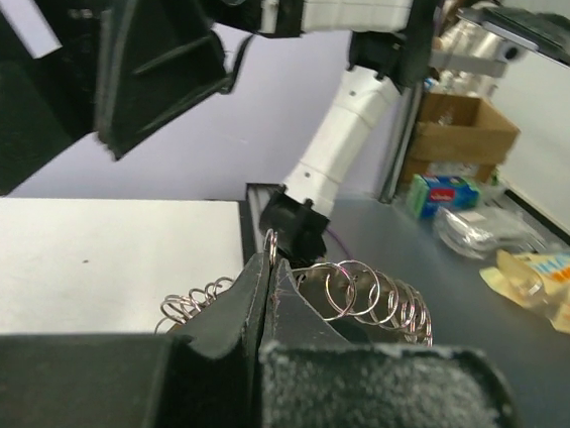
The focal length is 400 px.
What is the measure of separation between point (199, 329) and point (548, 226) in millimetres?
2929

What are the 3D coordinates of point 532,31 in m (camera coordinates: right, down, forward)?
(0.342, -0.252, 0.547)

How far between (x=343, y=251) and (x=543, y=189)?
2.46 m

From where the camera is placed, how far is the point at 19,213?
0.69m

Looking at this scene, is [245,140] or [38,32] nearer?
[38,32]

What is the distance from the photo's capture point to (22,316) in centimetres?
50.2

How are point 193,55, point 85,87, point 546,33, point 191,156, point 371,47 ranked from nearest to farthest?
point 193,55 < point 85,87 < point 371,47 < point 546,33 < point 191,156

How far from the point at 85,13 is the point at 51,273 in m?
0.48

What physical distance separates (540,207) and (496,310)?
93.98 inches

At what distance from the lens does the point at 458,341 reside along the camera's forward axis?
55.1cm

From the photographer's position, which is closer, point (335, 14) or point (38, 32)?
point (335, 14)

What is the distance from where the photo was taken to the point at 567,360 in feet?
1.77

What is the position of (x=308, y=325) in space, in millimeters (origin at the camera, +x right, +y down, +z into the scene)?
(5, 23, 83)

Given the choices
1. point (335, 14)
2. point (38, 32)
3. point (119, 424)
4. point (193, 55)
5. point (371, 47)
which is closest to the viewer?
point (119, 424)

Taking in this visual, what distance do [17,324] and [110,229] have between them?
222mm

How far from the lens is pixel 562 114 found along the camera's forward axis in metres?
2.45

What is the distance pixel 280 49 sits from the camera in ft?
2.35

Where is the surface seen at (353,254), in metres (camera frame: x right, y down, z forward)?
(0.121, 0.072, 0.700)

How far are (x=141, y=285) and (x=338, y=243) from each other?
0.34 m

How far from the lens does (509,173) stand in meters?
2.86

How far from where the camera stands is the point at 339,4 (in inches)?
14.10

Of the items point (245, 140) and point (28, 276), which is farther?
point (245, 140)

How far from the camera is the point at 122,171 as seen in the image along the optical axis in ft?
2.59
